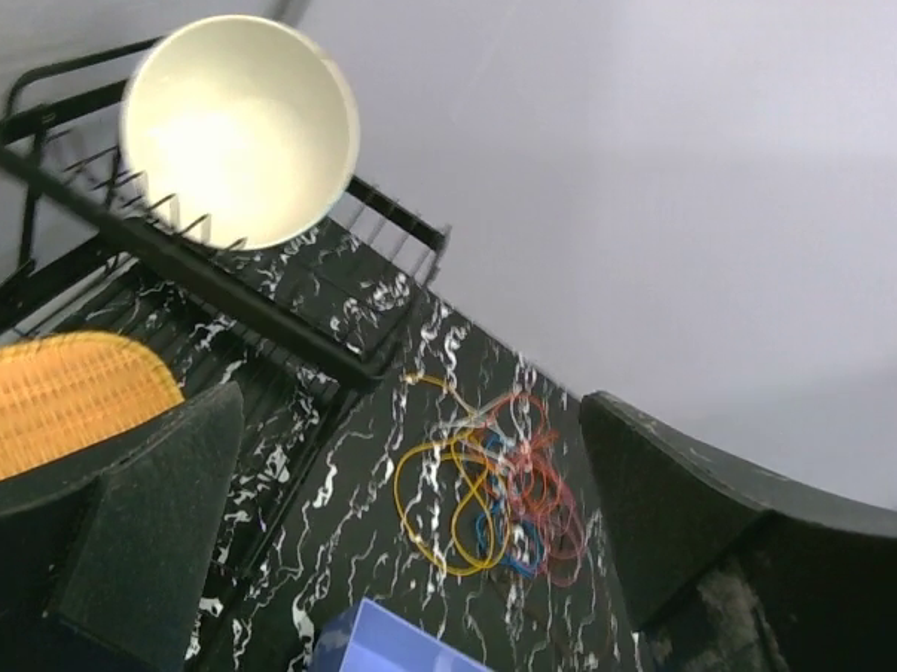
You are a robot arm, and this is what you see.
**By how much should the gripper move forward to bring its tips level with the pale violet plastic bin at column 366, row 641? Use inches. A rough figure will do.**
Still 1 in.

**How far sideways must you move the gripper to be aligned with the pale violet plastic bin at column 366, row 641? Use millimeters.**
Estimate: 45 mm left.

